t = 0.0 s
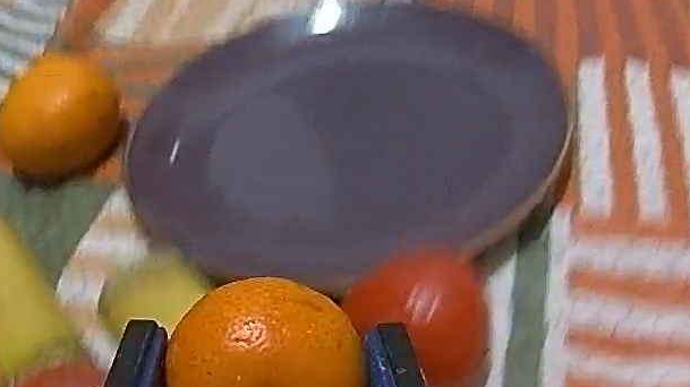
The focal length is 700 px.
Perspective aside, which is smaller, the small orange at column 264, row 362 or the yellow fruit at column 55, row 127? the small orange
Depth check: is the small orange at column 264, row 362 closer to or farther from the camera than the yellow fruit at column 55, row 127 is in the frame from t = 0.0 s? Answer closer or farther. closer
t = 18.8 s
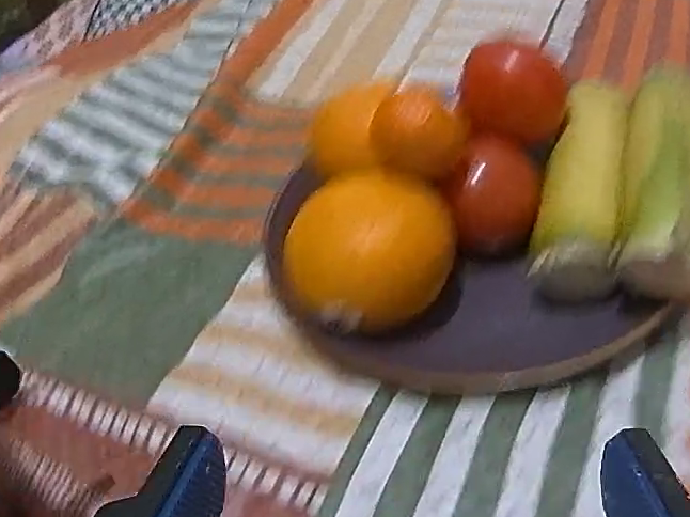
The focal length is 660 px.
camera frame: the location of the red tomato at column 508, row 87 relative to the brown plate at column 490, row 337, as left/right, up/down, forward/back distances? 11 mm to the right, then 99 mm up, then 18 mm forward
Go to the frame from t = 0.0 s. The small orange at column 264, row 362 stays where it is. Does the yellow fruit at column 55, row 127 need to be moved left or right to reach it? right
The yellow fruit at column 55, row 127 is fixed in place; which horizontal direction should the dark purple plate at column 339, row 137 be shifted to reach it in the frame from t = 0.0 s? left
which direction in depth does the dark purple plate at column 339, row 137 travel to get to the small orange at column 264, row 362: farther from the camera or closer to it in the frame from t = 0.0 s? closer
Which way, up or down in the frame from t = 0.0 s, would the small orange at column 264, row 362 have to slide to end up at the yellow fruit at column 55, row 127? up
